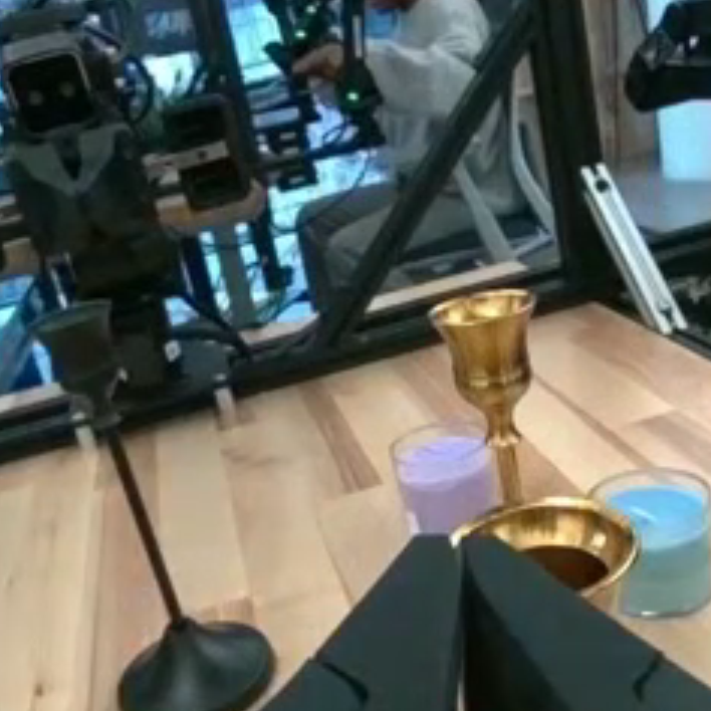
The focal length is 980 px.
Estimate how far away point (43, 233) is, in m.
0.489
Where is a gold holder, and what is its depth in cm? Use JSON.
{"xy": [480, 320], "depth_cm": 28.7}
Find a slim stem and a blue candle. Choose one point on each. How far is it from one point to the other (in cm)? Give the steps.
Slim stem: at (173, 613), depth ~ 41.3 cm
Blue candle: at (670, 585), depth ~ 39.2 cm
Difference across the image ~ 20.4 cm
Depth difference = 41.3 - 39.2 = 2.1 cm
Distance = sqrt(difference across the image**2 + depth difference**2) = sqrt(20.4**2 + 2.1**2) = 20.5 cm
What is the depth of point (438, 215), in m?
2.409
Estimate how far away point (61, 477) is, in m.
0.690
